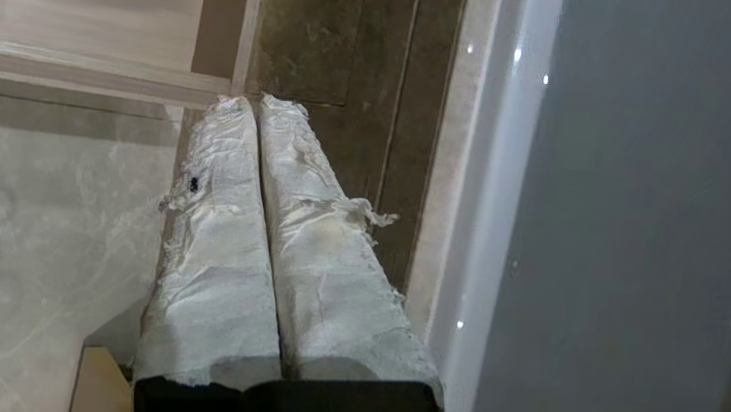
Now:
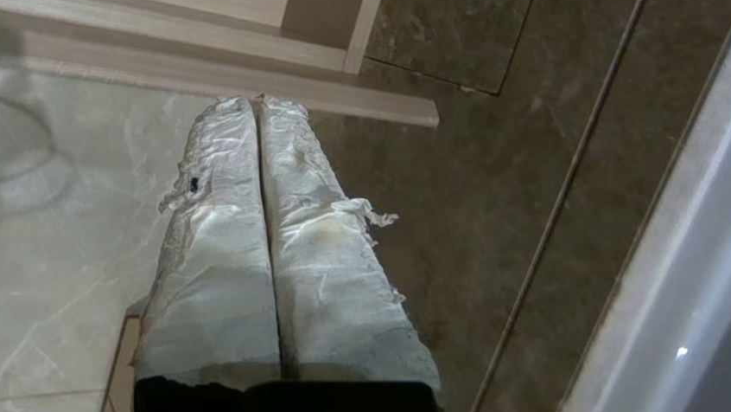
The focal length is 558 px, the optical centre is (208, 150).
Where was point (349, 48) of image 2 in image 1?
[233, 79]
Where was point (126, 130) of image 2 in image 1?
[77, 173]
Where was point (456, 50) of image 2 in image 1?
[317, 79]
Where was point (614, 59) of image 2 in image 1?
[403, 67]
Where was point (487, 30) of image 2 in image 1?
[334, 61]
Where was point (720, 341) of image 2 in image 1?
[504, 262]
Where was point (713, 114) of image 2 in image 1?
[455, 93]
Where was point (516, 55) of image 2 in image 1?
[351, 76]
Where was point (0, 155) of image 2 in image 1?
out of view
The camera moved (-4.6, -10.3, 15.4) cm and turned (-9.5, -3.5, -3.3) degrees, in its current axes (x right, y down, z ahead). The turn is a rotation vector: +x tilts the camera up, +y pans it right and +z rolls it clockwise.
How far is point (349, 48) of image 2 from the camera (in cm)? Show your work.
Same point in image 1: (233, 79)
Lens distortion: small
Corrected for the turn = (233, 79) rotated by (9.5, 3.5, 3.3) degrees = (276, -16)
Shift in x = 276 - 349 = -73 px
Pixels from centre = 276 - 208 = 68 px
Depth = (focal length × move right - pixels from centre × move ahead) / shift = (558 × (-4.6) - 68 × 15.4) / (-73) = (-2566.8 - 1047.2) / (-73) = -3614 / (-73) = 49.5 cm
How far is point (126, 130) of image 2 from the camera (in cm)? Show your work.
Same point in image 1: (77, 173)
Lens distortion: small
Corrected for the turn = (77, 173) rotated by (9.5, 3.5, 3.3) degrees = (113, 74)
Shift in y = 74 - 130 = -56 px
Pixels from centre = 74 - 150 = -76 px
Depth = (focal length × move down - pixels from centre × move ahead) / shift = (558 × (-10.3) - (-76) × 15.4) / (-56) = (-5747.4 - (-1170.4)) / (-56) = -4577 / (-56) = 81.7 cm
